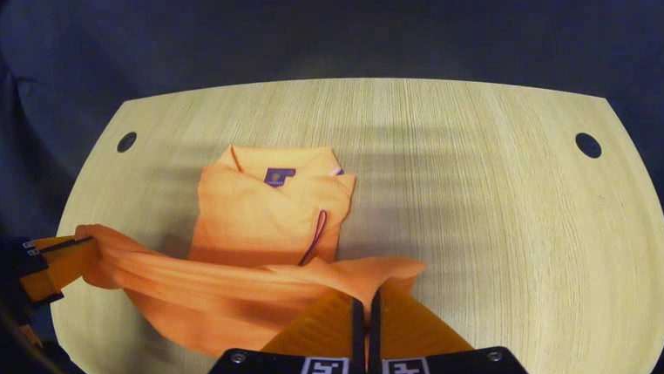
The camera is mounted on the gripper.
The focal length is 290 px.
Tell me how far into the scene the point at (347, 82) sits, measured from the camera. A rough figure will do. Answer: 17 in
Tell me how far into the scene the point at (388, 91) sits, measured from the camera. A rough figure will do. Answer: 16 in
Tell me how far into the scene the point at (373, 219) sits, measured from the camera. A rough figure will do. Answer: 12 in
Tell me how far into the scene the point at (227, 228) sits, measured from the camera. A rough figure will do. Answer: 12 in
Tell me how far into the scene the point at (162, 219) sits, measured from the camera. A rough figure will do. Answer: 14 in
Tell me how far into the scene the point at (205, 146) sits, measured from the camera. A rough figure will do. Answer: 16 in
